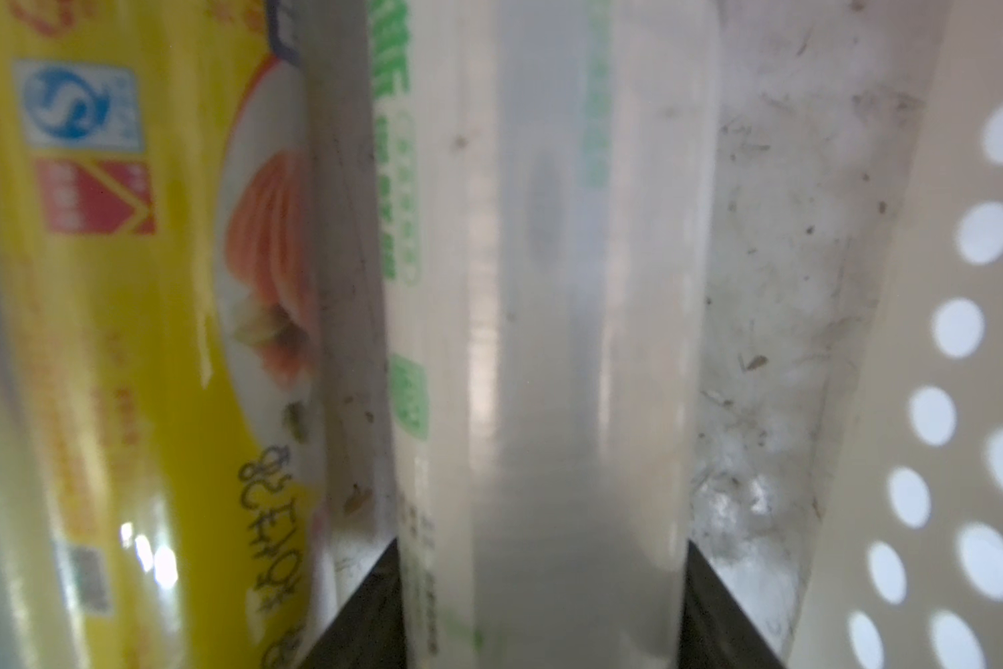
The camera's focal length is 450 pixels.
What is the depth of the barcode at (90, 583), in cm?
6.6
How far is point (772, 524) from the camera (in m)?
0.107
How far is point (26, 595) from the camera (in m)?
0.070
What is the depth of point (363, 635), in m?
0.068
